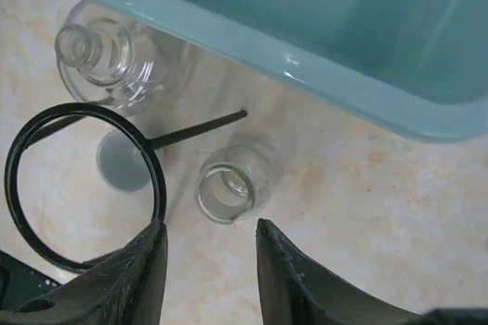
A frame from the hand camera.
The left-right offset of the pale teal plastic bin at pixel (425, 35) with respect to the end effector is 12 cm right.
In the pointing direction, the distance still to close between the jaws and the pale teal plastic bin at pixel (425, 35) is 13 cm.
